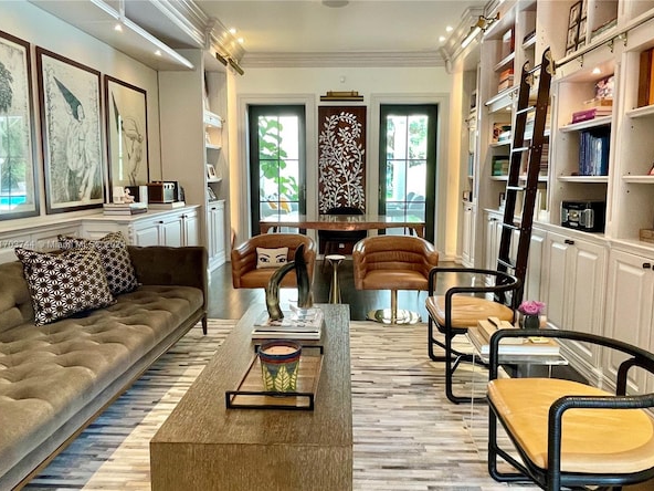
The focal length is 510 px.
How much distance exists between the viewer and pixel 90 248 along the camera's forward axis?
3.27 metres

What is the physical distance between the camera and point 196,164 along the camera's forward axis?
19.8ft

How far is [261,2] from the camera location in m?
5.19

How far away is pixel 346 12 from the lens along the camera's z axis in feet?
17.9

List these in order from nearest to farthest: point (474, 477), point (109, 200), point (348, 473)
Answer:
point (348, 473) → point (474, 477) → point (109, 200)

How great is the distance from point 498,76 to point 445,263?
2.84 meters

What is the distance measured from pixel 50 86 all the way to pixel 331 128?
13.7 feet

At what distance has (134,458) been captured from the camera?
88.5 inches

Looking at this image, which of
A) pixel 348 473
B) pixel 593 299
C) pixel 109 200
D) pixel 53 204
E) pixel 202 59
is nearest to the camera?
pixel 348 473

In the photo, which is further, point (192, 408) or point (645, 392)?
point (645, 392)

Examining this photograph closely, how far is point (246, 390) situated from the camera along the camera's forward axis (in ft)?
6.09

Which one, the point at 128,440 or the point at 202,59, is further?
the point at 202,59

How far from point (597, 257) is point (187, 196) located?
4.53 m

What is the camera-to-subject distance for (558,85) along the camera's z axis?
3.53 m

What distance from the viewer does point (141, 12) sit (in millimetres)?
4556

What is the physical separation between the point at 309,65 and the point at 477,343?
5813 millimetres

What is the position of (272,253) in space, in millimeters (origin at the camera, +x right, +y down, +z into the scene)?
(-479, 73, 4496)

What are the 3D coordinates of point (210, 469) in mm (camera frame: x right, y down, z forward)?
(-344, 661, 1516)

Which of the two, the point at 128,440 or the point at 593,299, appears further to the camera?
the point at 593,299

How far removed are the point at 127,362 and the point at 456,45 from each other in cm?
563

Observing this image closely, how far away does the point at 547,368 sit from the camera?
3.25m

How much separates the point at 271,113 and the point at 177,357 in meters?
4.89

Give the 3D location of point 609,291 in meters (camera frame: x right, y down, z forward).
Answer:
(1.56, 0.25, 2.78)
